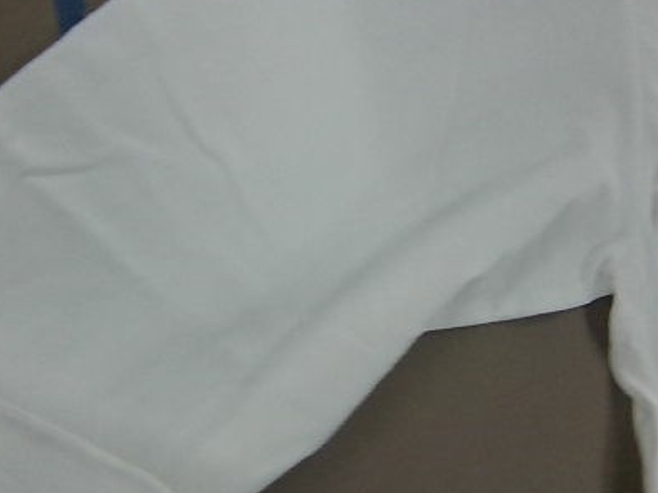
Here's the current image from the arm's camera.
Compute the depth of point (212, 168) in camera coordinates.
26.5 cm
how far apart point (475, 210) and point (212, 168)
10.2 cm
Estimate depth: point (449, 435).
29.3 cm
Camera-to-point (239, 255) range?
26.7 cm
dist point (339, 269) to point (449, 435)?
7.5 cm
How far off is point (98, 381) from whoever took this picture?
25.0 cm
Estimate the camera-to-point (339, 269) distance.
27.9 cm
